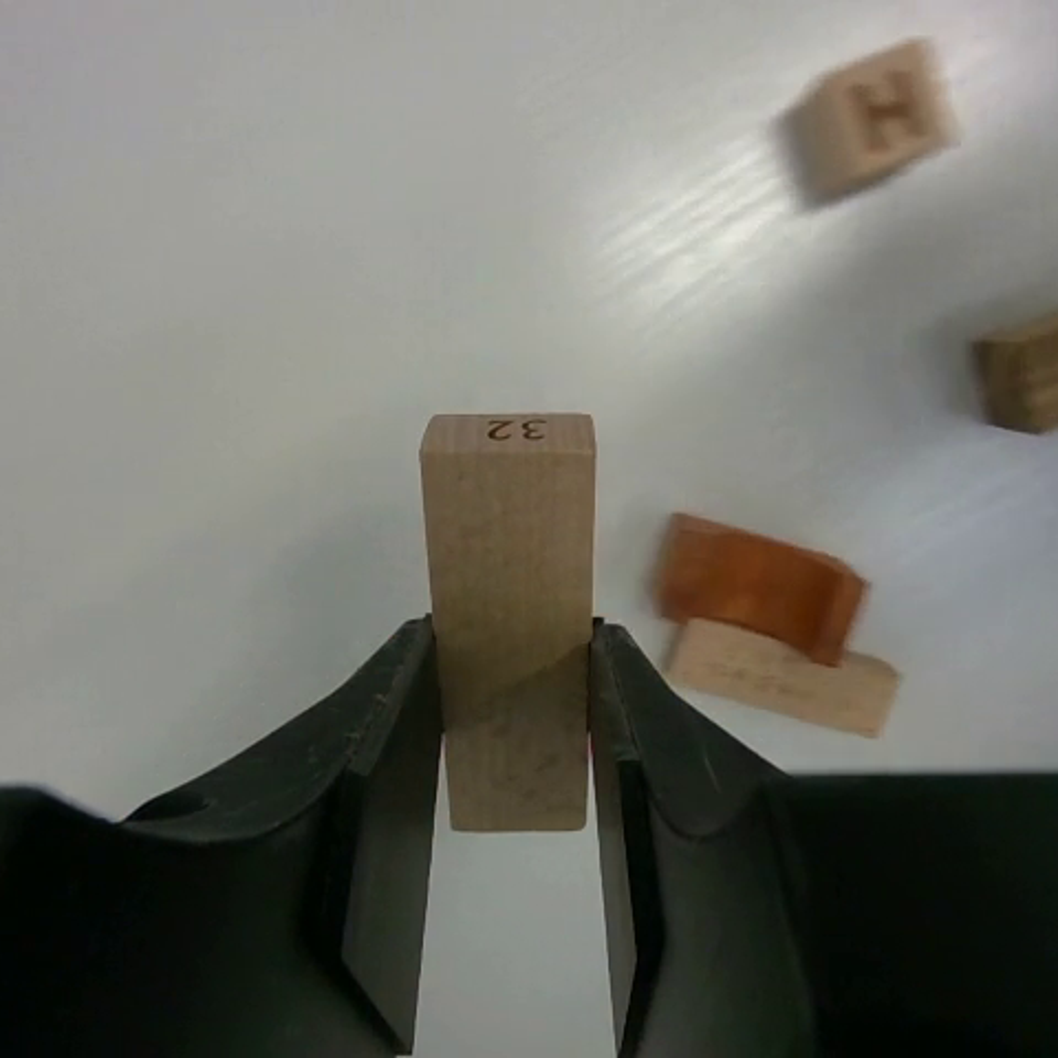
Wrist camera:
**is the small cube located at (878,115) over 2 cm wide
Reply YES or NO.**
YES.

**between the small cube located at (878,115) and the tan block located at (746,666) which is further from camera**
The tan block.

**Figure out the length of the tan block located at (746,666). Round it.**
About 7 cm.

